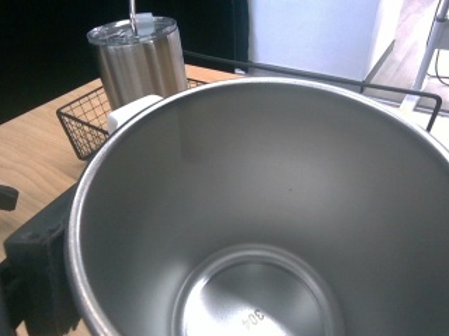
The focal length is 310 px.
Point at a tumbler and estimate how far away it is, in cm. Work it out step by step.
Pixel: (138, 59)
Edge pixels: (98, 66), (180, 38)
Size in pixels = √((180 - 98)² + (66 - 38)²) = 87 px
Actual size ≈ 8.3 cm
Distance from the camera = focal length × actual size / size in pixels = 310 × 8.3 / 87 = 29.6 cm
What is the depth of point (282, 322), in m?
0.10
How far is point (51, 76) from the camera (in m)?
1.06
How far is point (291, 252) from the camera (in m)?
0.12
